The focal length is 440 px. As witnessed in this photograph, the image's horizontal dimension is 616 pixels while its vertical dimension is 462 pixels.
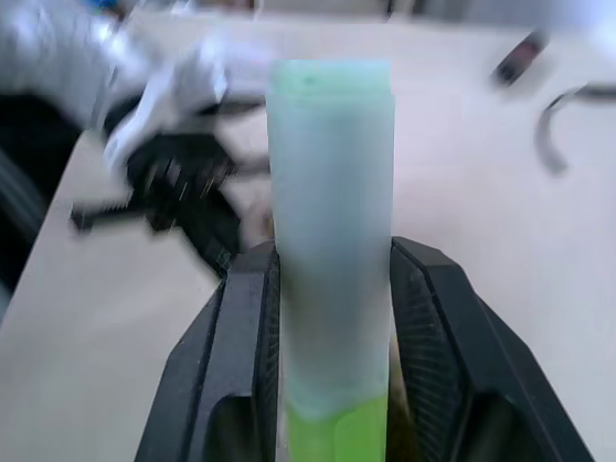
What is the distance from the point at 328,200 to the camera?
86 mm

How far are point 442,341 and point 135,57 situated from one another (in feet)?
0.782

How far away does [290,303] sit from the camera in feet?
0.317

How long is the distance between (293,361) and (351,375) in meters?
0.014

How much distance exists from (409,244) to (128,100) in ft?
0.658

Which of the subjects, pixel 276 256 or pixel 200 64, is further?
pixel 200 64

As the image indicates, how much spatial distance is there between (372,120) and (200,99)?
12.7 cm

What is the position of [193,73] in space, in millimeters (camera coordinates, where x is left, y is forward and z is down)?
(47, 178, -66)

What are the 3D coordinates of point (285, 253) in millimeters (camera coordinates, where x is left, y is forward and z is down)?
(5, 94, 5)

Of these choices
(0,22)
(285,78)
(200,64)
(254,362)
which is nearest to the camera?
(254,362)

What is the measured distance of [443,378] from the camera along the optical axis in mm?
64

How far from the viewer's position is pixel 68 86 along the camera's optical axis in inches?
9.61

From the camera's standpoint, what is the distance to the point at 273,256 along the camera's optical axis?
3.52 inches

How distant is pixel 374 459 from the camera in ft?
0.380

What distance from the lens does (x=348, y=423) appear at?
0.359ft

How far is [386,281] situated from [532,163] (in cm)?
41.6

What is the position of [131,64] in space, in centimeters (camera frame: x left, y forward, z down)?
(9.7, 23.7, -9.2)

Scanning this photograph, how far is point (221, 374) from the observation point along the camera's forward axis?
0.200ft

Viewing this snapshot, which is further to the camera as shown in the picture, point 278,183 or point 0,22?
point 0,22

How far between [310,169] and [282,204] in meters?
0.011

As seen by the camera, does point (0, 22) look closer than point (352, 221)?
No

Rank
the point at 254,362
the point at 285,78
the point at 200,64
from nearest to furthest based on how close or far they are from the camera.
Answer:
the point at 254,362 → the point at 285,78 → the point at 200,64

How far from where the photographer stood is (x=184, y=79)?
0.184 meters
